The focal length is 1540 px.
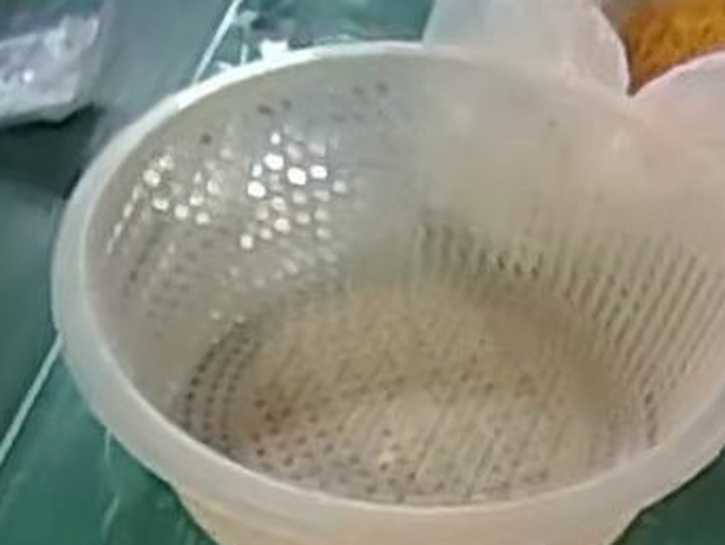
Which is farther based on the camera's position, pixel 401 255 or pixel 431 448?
pixel 401 255

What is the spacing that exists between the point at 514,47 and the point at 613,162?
70mm

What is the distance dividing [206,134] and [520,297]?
0.547 ft

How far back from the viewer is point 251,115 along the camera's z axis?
2.310ft

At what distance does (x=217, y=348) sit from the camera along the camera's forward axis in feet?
2.36

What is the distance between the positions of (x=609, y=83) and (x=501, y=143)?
0.186ft

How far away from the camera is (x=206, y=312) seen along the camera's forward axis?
720 millimetres

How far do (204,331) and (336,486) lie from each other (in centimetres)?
11.0

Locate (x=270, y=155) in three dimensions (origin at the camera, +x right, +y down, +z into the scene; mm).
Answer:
(-42, -53, 715)

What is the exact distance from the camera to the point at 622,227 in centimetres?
71.9

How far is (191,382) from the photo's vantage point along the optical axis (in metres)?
0.71

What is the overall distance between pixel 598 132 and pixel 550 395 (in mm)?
123

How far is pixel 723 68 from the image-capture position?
2.266 ft

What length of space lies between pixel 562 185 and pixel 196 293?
0.18m

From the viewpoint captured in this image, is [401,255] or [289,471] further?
[401,255]

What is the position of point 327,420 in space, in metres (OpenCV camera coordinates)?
(-0.015, 0.065, 0.678)

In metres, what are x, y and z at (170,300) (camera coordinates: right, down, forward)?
(-0.087, 0.013, 0.712)

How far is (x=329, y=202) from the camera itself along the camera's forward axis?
0.73m

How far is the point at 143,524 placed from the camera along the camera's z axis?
2.055 feet

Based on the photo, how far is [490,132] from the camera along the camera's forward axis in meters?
0.71
